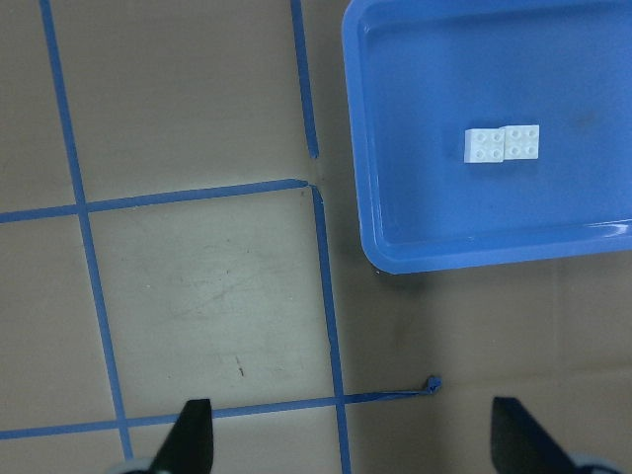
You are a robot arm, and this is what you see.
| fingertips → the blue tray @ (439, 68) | 380 millimeters |
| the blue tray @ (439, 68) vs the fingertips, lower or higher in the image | higher |
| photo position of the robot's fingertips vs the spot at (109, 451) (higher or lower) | higher |
